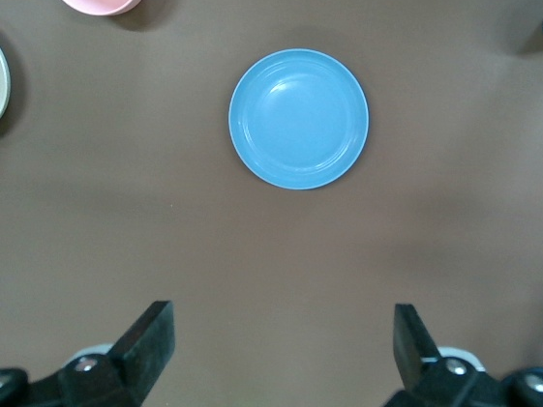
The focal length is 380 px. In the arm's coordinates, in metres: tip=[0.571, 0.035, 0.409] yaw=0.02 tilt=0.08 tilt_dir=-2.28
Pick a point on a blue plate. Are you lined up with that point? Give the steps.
Blue plate: at (297, 117)
Where the gripper would land: (315, 169)
Error right in the image ≈ -0.025 m
Error up in the image ≈ 0.078 m
Image right, in the arm's axes = (cos(yaw), sin(yaw)) = (cos(0.02), sin(0.02)) = (1.000, 0.020)
Image up, in the arm's axes = (-sin(yaw), cos(yaw)) = (-0.020, 1.000)
Move = error right × image right + error up × image up = -0.025 × (1.000, 0.020) + 0.078 × (-0.020, 1.000) = (-0.027, 0.077) m
Target = tip + move = (0.571, 0.035) + (-0.027, 0.077) = (0.544, 0.112) m
Length of the move = √((-0.027)² + 0.077²) = 0.082 m
Lined up (within 0.02 m)? 0.082 ≥ 0.02, so no
